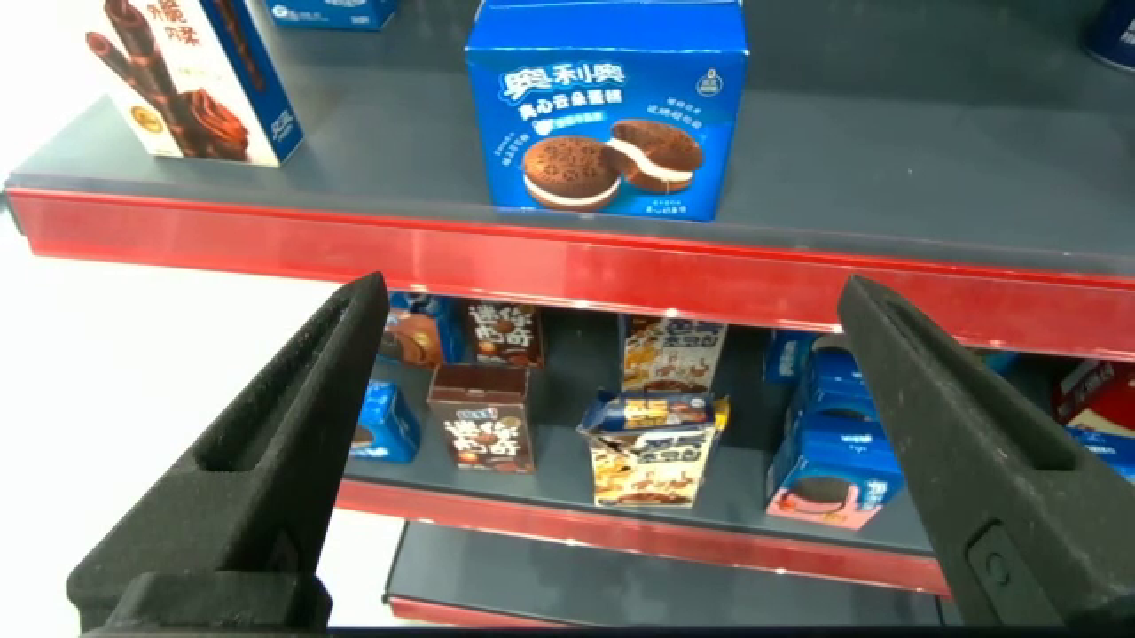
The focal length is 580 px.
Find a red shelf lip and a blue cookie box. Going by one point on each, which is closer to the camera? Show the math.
Red shelf lip: pixel (178, 231), depth ≈ 30.8 cm
Blue cookie box: pixel (607, 107), depth ≈ 22.8 cm
Compare the depths: 22.8 < 30.8
Answer: blue cookie box
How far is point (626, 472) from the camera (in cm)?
54.8
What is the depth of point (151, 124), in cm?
31.5
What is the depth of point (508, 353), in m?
0.712
